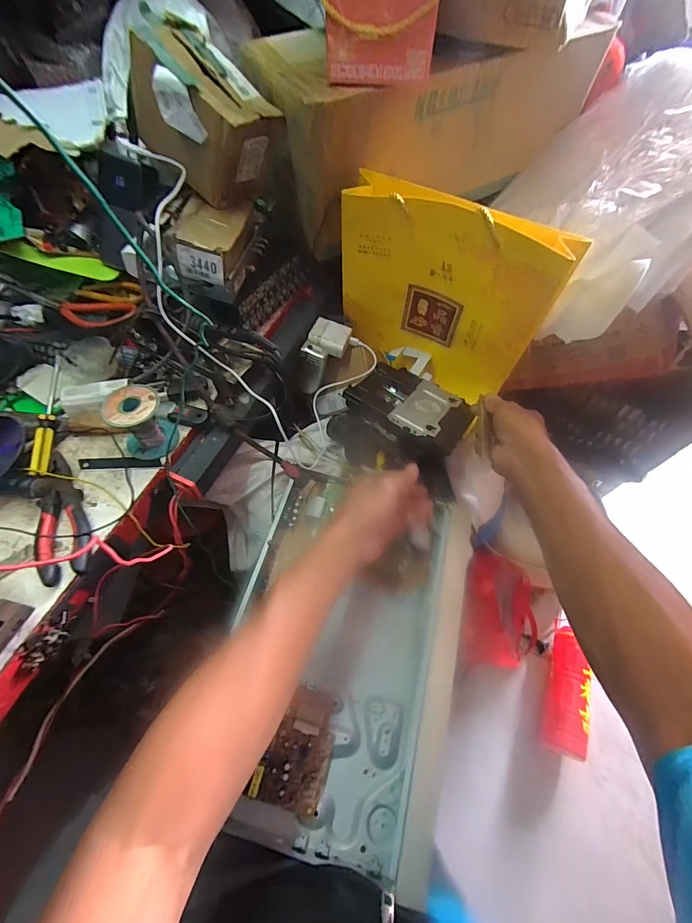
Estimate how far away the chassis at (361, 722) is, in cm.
47.3
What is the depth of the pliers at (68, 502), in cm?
40.9
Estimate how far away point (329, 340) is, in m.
0.620
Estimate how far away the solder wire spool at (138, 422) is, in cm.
44.8
